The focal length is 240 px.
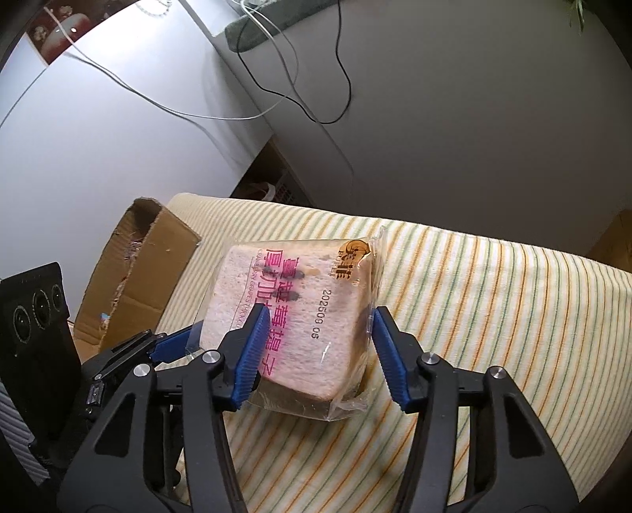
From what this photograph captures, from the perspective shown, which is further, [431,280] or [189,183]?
[189,183]

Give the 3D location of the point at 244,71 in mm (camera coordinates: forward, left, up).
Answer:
(418, 162, 395)

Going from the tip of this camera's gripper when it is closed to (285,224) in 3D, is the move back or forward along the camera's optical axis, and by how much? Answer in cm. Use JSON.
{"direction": "forward", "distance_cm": 8.3}

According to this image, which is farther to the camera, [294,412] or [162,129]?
[162,129]

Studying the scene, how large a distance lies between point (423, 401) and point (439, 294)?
0.281ft

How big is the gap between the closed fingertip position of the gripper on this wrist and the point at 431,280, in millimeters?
72

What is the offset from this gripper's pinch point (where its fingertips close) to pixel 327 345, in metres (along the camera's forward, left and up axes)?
(-0.027, -0.003, -0.007)

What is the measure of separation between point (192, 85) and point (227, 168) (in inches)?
8.38

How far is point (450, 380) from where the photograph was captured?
0.060 meters

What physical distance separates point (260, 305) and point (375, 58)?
1.375 feet

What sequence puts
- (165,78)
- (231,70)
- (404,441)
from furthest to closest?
(231,70) → (165,78) → (404,441)

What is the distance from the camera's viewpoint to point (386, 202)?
0.645 m

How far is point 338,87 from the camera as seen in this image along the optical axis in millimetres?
394

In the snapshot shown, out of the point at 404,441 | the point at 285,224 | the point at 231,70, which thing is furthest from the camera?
the point at 231,70

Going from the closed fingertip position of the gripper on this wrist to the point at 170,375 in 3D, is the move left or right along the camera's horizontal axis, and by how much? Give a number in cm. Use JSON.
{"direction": "left", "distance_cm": 5.2}

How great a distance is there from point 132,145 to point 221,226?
0.278 metres

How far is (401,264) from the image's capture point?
15.3cm

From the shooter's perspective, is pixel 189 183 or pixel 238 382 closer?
pixel 238 382

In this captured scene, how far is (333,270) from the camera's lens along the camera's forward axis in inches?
4.56

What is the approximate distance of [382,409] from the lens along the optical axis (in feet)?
0.372

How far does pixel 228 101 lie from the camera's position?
453mm

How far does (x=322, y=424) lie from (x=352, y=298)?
88mm

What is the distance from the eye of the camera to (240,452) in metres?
0.126

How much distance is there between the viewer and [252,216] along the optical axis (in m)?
0.237

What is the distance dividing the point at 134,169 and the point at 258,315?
0.410m

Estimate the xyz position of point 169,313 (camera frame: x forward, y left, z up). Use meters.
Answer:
(0.225, 0.162, -0.070)

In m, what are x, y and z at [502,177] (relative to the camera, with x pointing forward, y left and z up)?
(0.390, -0.392, 0.152)
